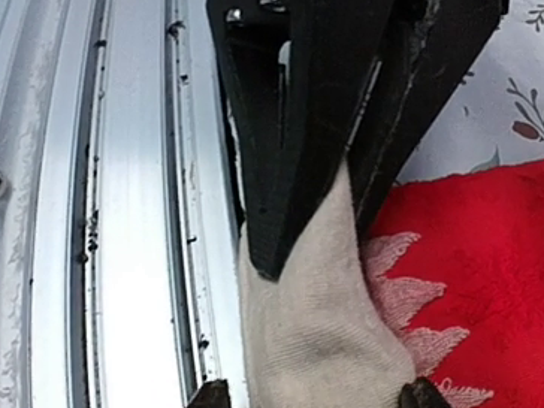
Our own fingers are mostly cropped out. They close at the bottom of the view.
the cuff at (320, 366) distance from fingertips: 0.3 inches
